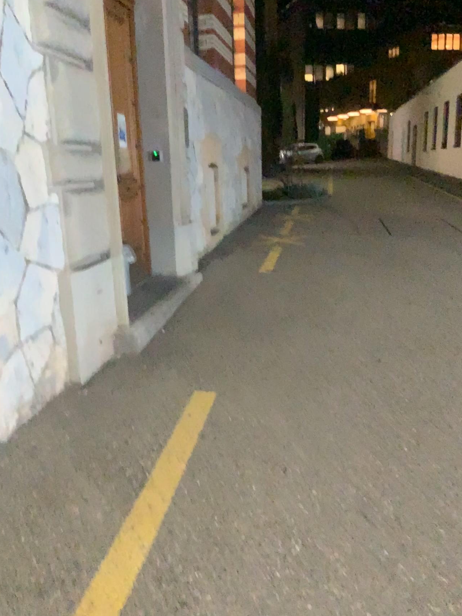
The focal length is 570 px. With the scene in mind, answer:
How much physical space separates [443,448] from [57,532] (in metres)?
1.87

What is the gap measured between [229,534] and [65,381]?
1737 millimetres

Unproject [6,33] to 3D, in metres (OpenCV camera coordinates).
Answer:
(-1.18, -1.44, 2.98)

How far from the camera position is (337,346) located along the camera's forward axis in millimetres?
4290

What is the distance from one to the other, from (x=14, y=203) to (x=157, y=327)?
6.09ft

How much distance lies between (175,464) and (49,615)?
0.99 meters

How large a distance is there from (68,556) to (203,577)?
517 mm

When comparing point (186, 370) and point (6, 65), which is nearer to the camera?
point (6, 65)

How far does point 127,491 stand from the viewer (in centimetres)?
253

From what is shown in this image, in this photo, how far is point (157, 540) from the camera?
225cm

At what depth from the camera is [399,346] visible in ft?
14.1

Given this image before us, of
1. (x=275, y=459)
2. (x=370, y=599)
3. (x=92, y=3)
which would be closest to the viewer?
(x=370, y=599)

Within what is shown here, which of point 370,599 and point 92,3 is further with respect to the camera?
point 92,3

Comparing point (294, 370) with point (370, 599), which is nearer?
point (370, 599)

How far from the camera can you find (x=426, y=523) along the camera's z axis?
2.33 meters

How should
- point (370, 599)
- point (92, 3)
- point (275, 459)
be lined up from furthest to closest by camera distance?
point (92, 3) → point (275, 459) → point (370, 599)

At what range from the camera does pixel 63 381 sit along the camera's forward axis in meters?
3.57

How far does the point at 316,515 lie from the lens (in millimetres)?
2384

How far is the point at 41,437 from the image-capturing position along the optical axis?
2.99 metres

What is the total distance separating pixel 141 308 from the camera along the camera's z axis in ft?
16.2

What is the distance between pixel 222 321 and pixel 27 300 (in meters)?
1.94

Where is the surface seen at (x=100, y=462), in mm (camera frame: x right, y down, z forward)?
(-631, 746, 2772)

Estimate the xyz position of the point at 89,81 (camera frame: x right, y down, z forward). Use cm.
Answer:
(-93, -149, 376)
